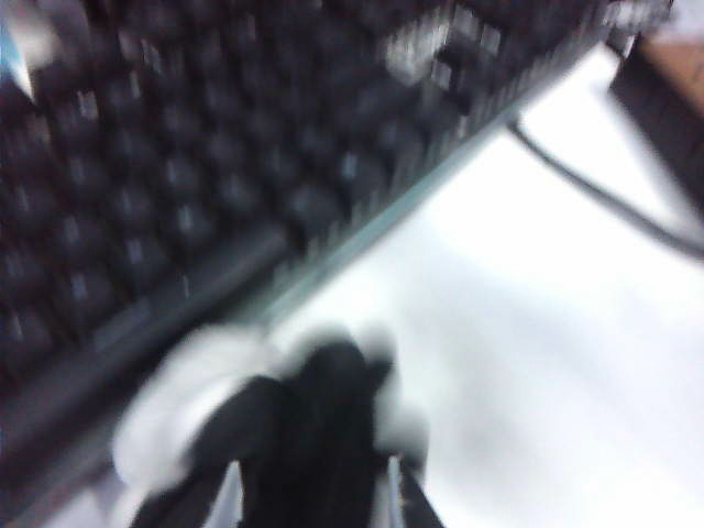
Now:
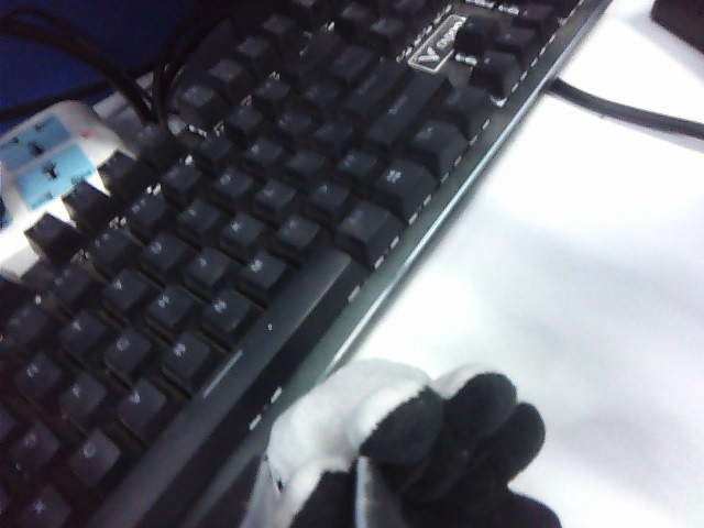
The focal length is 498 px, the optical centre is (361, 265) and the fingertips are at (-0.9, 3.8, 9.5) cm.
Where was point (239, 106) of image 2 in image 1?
[203, 36]
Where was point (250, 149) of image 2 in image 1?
[206, 89]
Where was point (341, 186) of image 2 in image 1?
[294, 156]
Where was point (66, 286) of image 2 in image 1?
out of view
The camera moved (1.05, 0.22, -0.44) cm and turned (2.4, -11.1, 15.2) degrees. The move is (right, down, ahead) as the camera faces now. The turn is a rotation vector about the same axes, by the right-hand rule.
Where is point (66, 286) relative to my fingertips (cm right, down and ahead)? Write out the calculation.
Same point in image 1: out of view, so can't triangulate
Estimated depth ≈ 18.1 cm
Right of the camera = (x − centre x) × depth ÷ focal length = (66 − 361) × 18.1 ÷ 498 = -10.7 cm
Down from the camera = (y − centre y) × depth ÷ focal length = (286 − 265) × 18.1 ÷ 498 = 0.8 cm
Offset = (right, down, depth) − fingertips = (-10.7, 0.8, 18.1) − (-0.9, 3.8, 9.5) = (-9.8, -3.0, 8.6) cm
If I closed now, would that point be between the fingertips? no
